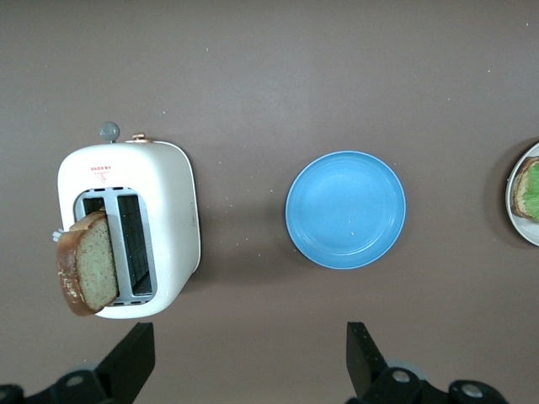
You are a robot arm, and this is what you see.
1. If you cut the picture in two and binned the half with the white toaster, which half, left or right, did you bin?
Left
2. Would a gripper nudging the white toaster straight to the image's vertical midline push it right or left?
Right
